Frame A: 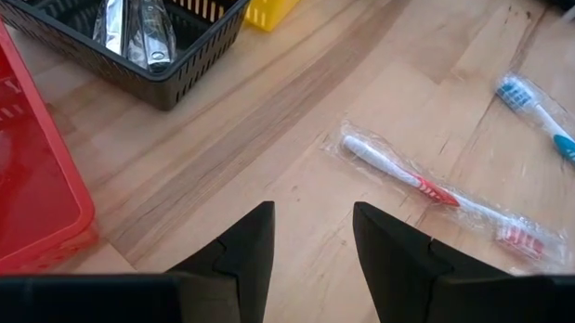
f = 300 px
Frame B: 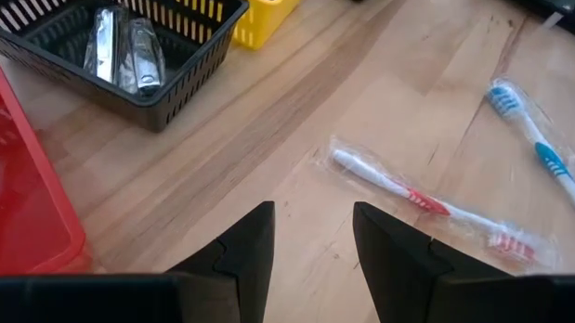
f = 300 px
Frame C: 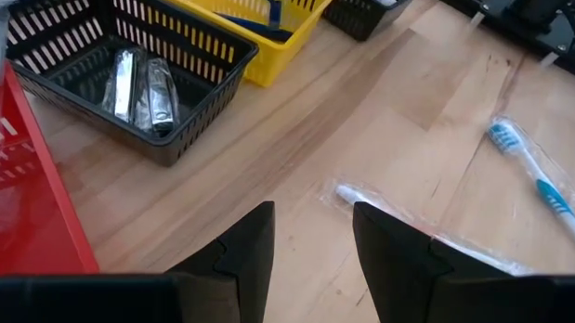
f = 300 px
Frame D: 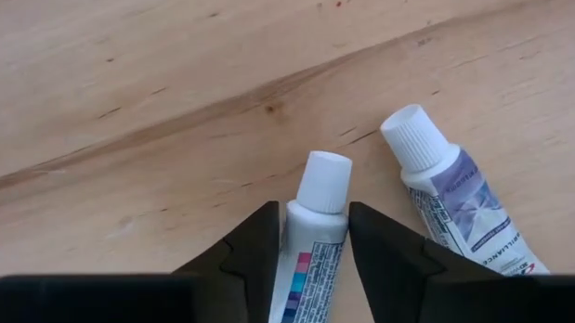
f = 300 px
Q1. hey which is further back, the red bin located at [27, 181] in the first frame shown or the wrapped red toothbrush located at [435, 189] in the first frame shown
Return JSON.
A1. {"answer": "wrapped red toothbrush"}

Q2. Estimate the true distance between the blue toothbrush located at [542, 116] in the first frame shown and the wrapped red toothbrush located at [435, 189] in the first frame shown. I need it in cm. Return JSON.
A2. {"answer_cm": 15.4}

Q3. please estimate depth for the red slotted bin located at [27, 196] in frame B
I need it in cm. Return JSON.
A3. {"answer_cm": 16.8}

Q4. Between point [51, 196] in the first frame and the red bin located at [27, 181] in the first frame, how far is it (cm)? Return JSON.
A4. {"answer_cm": 1.6}

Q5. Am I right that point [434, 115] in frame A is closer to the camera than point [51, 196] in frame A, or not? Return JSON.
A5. {"answer": false}

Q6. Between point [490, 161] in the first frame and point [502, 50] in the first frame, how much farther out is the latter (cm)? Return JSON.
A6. {"answer_cm": 7.3}

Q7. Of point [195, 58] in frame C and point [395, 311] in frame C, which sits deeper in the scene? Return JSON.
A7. {"answer": "point [195, 58] in frame C"}

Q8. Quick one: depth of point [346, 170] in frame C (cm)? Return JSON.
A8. {"answer_cm": 24.3}

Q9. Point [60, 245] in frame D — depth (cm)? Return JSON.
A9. {"answer_cm": 11.7}

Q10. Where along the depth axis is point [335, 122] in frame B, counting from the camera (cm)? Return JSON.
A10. {"answer_cm": 24.1}

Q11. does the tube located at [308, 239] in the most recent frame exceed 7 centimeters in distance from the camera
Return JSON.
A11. {"answer": true}

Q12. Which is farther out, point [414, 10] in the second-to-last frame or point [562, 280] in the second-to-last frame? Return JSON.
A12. {"answer": "point [414, 10] in the second-to-last frame"}

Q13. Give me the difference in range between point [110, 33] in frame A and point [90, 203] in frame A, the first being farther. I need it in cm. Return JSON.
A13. {"answer_cm": 9.3}

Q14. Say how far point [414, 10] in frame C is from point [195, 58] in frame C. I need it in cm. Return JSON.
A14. {"answer_cm": 32.3}

